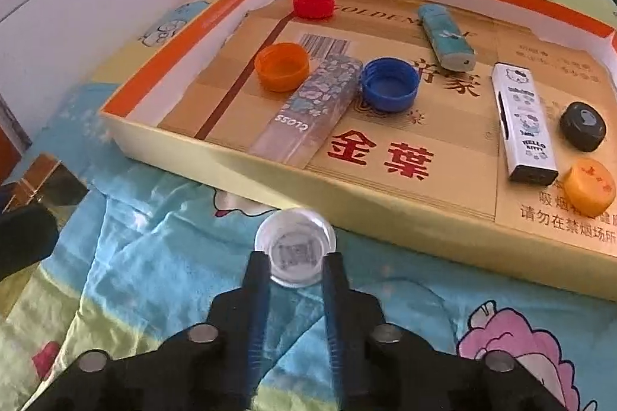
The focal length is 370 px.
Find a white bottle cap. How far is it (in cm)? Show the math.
Position in the image: (295, 247)
Edges: (275, 282), (311, 211)
Apparent span = √((311 − 275)² + (282 − 211)²) = 80 px
Actual span ≈ 2.9 cm
Depth = focal length × actual span ÷ apparent span = 370 × 2.9 ÷ 80 = 13.4 cm
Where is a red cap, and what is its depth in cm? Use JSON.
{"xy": [313, 5], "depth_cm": 23.8}
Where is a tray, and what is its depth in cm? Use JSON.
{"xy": [424, 231], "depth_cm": 12.3}
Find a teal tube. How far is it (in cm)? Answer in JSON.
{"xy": [446, 35], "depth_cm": 20.4}
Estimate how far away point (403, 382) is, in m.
0.062
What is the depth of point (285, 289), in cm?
13.3
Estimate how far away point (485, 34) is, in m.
0.236
